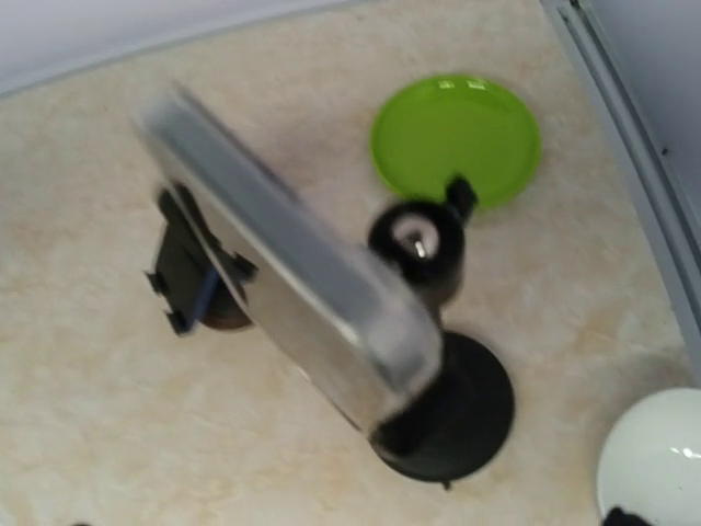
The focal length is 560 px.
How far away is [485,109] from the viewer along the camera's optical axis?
0.50 meters

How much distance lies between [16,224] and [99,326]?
170 mm

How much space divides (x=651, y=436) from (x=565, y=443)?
7.1 centimetres

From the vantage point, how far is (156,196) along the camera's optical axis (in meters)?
0.52

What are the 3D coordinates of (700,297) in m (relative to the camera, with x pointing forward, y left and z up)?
(0.421, -0.298, -0.029)

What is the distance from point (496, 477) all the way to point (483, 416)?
46 millimetres

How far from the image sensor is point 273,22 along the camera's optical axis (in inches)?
23.66

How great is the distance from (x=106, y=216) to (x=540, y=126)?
1.388 feet

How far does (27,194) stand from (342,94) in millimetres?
350

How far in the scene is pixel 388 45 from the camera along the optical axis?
1.844 ft

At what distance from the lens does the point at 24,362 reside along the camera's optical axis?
46.7cm

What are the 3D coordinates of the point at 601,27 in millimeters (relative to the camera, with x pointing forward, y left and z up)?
(559, -284, 261)

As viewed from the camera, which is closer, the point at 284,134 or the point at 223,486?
the point at 223,486

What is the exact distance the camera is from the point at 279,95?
552mm

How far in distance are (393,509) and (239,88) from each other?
429 mm

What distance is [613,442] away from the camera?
0.32m

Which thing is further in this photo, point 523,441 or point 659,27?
point 659,27

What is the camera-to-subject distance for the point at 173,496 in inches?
15.83

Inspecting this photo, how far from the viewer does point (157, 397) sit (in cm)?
43.8

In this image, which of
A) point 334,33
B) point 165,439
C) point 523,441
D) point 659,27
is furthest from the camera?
point 334,33

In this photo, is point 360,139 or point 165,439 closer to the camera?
point 165,439

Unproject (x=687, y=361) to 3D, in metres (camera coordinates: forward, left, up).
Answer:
(0.393, -0.267, -0.076)

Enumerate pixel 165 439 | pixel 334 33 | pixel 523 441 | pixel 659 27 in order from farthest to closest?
pixel 334 33, pixel 659 27, pixel 165 439, pixel 523 441
